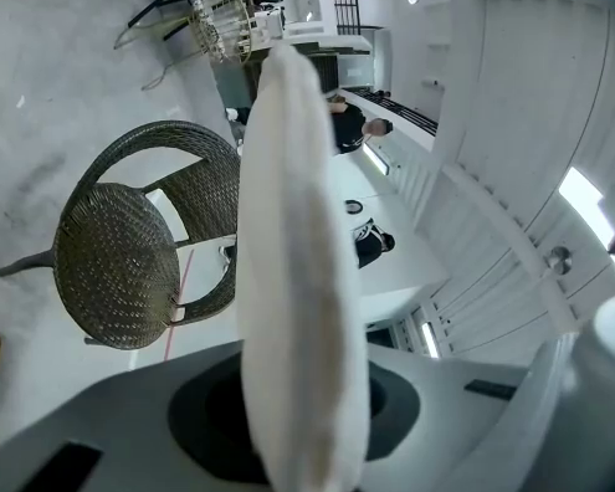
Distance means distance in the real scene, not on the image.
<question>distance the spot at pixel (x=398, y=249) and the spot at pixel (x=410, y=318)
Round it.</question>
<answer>1.7 meters</answer>
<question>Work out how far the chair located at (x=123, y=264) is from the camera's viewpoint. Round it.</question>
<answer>0.3 meters</answer>
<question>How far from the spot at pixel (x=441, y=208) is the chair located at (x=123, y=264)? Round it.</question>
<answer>2.9 meters</answer>
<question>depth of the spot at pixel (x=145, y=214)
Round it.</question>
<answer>0.4 meters</answer>
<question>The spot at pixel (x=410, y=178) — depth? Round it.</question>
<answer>2.7 meters</answer>
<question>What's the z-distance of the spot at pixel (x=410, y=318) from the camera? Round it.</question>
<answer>3.3 meters</answer>
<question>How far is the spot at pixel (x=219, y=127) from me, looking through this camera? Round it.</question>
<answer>1.3 meters</answer>
